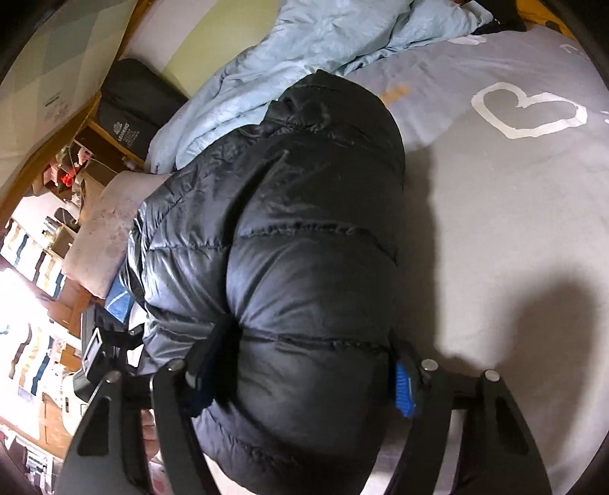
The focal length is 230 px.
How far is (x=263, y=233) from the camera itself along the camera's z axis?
10.5 centimetres

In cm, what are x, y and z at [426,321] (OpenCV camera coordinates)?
(7.3, 3.7, 11.9)

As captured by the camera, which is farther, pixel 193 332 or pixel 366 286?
pixel 193 332

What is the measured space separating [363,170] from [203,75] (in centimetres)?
107.9

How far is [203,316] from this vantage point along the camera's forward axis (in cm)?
12.0

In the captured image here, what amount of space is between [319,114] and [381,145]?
4.5cm

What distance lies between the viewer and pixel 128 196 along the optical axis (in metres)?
0.768

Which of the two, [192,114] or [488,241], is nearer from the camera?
[488,241]

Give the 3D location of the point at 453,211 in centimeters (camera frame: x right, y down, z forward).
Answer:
(10.8, -3.3, 13.9)

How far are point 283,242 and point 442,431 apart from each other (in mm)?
93

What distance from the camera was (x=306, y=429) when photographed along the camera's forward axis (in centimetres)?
6.9

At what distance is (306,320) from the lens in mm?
86

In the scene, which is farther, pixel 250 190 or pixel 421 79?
pixel 421 79

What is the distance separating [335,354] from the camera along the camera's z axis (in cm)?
8.0

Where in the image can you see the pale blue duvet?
[304,50]

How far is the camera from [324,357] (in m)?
0.080

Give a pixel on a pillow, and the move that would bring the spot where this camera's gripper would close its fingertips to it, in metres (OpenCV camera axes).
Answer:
[102,236], offset (-0.782, -0.118, 0.535)

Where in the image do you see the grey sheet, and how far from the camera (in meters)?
(495, 228), 0.111 meters

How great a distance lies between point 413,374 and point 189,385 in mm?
83

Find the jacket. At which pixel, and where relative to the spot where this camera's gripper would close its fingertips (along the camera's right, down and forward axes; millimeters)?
[297,228], offset (-3, -49, -29)

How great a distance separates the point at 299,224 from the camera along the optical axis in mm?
101
